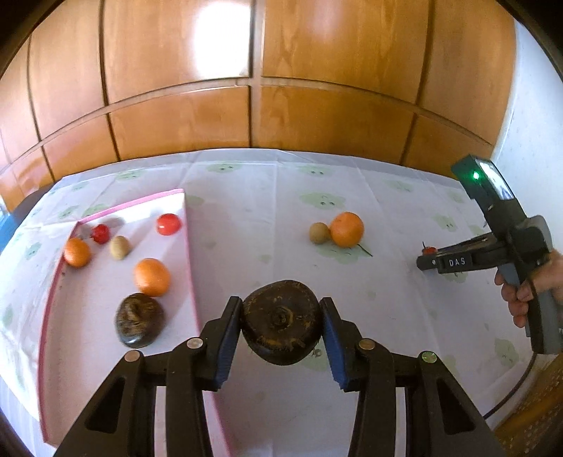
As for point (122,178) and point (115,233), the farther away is point (122,178).
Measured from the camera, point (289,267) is 222 millimetres away.
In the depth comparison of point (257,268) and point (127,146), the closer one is point (257,268).
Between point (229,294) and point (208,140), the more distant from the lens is point (208,140).
